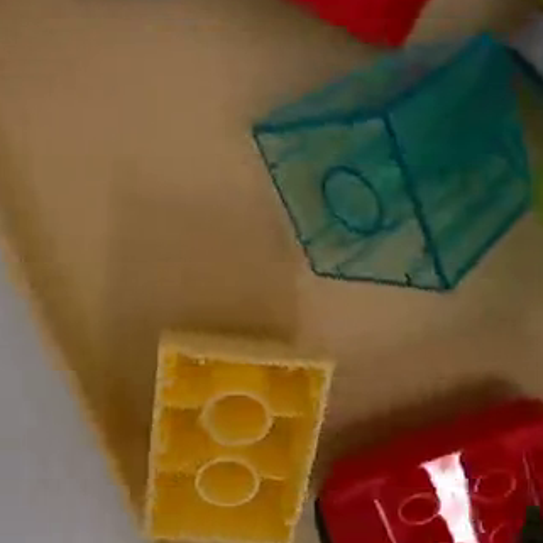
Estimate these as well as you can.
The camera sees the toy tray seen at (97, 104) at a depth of 12.3 centimetres.
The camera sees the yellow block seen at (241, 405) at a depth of 13.3 centimetres.
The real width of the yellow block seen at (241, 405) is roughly 3.2 centimetres.
